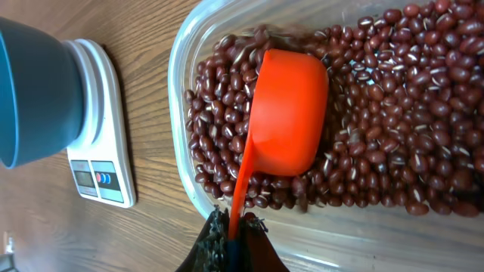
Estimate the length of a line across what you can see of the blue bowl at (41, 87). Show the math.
Physical size ≈ 13.5 cm
Edge pixels: (41, 32), (41, 158)
Size in pixels = 158 - 32 = 126 px
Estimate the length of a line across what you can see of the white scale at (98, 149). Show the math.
Physical size ≈ 21.2 cm
Edge pixels: (81, 39), (105, 203)
Size in pixels = sqrt((105 - 81)^2 + (203 - 39)^2) = 166 px
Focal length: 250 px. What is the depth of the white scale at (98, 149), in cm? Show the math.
Distance from the camera = focal length * physical size / size in pixels = 250 * 21.2 / 166 = 31.9 cm
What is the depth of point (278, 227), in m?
0.188
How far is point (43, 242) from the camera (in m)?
0.604
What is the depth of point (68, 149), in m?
0.372
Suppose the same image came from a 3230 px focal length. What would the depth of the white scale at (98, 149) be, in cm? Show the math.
Distance from the camera = focal length * physical size / size in pixels = 3230 * 21.2 / 166 = 412.5 cm
